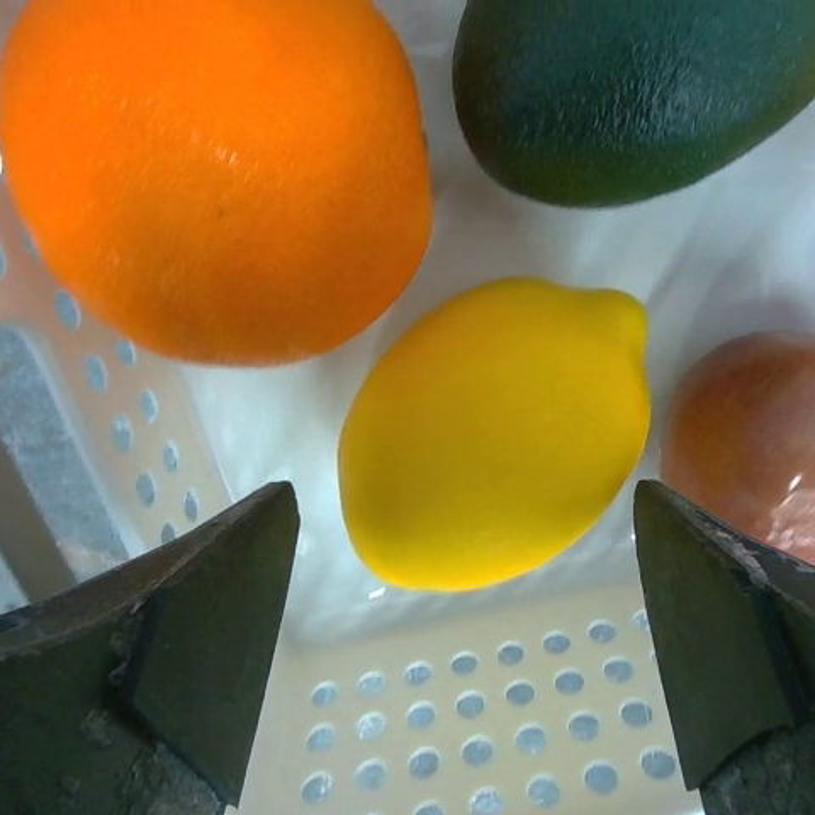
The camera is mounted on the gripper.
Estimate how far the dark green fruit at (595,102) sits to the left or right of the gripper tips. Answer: Roughly 25 mm right.
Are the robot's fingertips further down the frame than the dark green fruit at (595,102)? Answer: Yes.
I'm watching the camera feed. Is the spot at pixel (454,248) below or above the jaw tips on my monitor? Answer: The spot at pixel (454,248) appears above the jaw tips in the photo.
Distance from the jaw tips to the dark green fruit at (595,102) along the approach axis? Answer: Close to 36 mm.
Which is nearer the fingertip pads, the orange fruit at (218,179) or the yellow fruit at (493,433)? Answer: The yellow fruit is the closer one.
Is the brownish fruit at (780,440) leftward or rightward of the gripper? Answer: Hmm, right.
